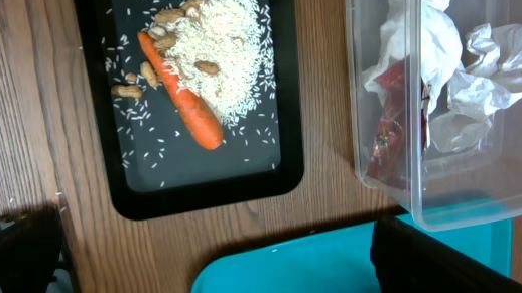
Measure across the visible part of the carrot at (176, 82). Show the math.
Actual size: about 12.7 cm
Edge pixels: (145, 33), (217, 147)
Apparent size = sqrt((217 - 145)^2 + (147 - 33)^2) = 135 px
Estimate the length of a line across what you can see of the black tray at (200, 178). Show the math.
Actual size: about 20.4 cm
Edge pixels: (89, 76), (296, 62)
Apparent size = sqrt((296 - 89)^2 + (76 - 62)^2) = 207 px
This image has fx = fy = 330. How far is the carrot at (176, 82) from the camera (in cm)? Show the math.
Depth = focal length * actual size / apparent size = 330 * 12.7 / 135 = 31.0 cm
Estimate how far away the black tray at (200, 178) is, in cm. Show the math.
Depth = focal length * actual size / apparent size = 330 * 20.4 / 207 = 32.5 cm
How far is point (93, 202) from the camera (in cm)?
33.1
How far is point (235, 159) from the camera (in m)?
0.348
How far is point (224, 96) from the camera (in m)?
0.325
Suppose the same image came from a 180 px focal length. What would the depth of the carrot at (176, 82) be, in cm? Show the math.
Depth = focal length * actual size / apparent size = 180 * 12.7 / 135 = 16.9 cm
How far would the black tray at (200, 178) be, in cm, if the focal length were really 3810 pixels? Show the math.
Depth = focal length * actual size / apparent size = 3810 * 20.4 / 207 = 375.5 cm
